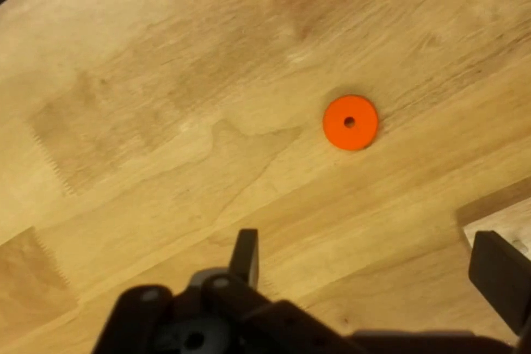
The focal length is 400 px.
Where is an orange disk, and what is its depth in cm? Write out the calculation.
Location: (349, 121)
Opposite edges: (322, 122), (378, 122)
Apparent span = 378 - 322 = 56 px
Real span ≈ 3.7 cm
Depth = focal length × real span / apparent span = 400 × 3.7 / 56 = 26.4 cm
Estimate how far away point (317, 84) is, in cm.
27.7
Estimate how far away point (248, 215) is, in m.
0.303
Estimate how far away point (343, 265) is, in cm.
30.2
